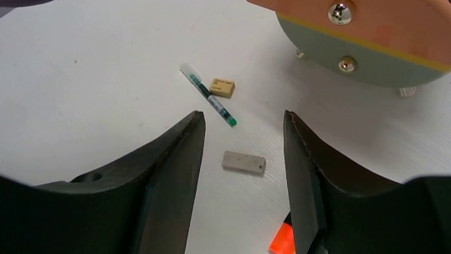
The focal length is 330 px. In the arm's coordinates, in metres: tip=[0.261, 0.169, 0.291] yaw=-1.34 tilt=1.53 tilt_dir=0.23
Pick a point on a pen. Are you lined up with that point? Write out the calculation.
Pen: at (187, 69)
Spot straight below the gripper: (281, 241)
Gap right in the picture ≈ -0.142 m
Gap up in the picture ≈ 0.255 m
Picture right, in the arm's axes = (cos(yaw), sin(yaw)) = (cos(-1.34), sin(-1.34)) = (0.229, -0.973)
Picture up, in the arm's axes = (-sin(yaw), cos(yaw)) = (0.973, 0.229)
Move = gap right * picture right + gap up * picture up = -0.142 * (0.229, -0.973) + 0.255 * (0.973, 0.229) = (0.216, 0.197) m
New position = tip + move = (0.261, 0.169) + (0.216, 0.197) = (0.477, 0.366) m
Distance to move = sqrt(0.216^2 + 0.197^2) = 0.292 m
Lined up (within 0.02 m)? 0.292 >= 0.02, so no
